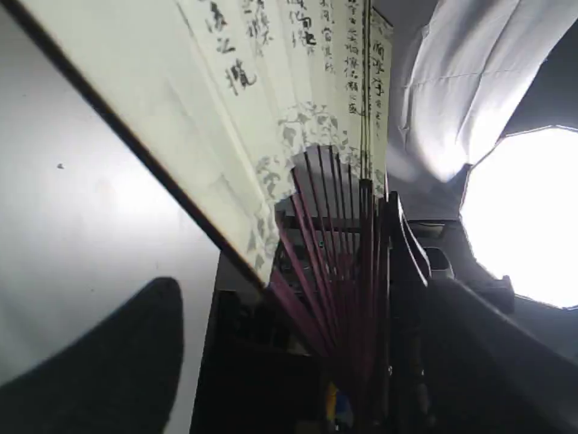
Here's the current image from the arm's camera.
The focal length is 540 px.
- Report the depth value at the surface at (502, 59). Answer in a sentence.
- In this image, the depth of the surface at (502, 59) is roughly 1.95 m.
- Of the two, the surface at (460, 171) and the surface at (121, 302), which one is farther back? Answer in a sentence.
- Of the surface at (460, 171) and the surface at (121, 302), the one with the larger depth is the surface at (460, 171).
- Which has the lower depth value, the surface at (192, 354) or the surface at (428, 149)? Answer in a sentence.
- Comparing the surface at (192, 354) and the surface at (428, 149), the smaller distance from the camera belongs to the surface at (192, 354).
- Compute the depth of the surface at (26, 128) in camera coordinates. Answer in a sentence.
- As far as I can tell, the surface at (26, 128) is 0.27 m from the camera.
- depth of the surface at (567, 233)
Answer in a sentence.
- In camera coordinates, the surface at (567, 233) has a depth of 2.80 m.
